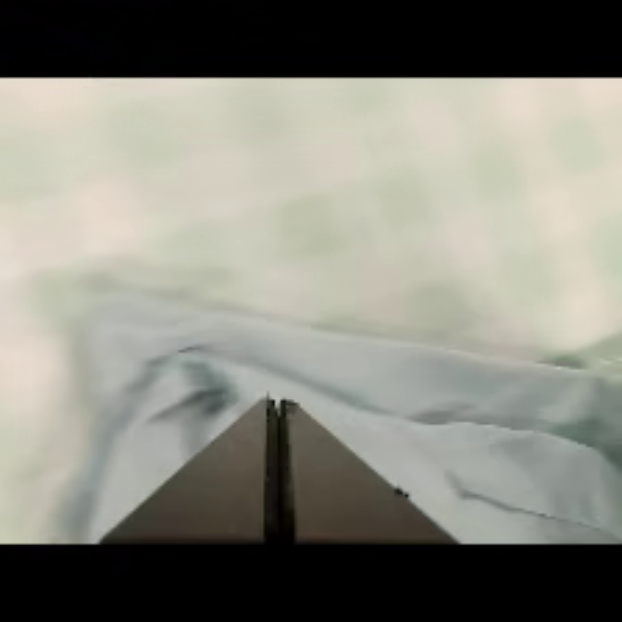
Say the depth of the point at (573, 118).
49.3cm
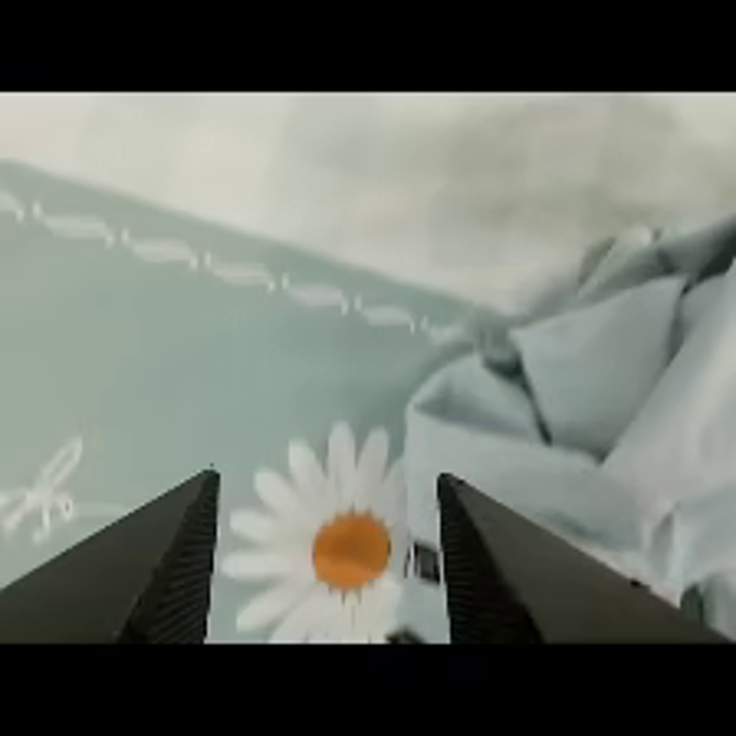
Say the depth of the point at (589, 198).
39.9cm
